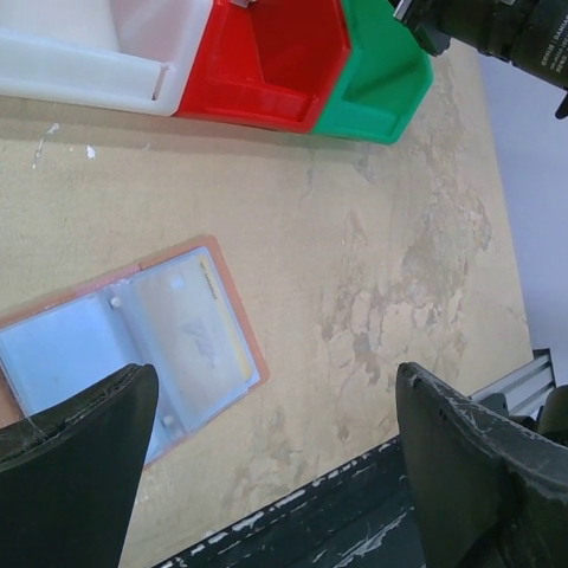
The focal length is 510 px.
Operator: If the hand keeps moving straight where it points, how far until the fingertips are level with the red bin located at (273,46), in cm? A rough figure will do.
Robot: 31
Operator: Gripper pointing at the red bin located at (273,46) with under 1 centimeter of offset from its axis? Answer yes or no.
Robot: No
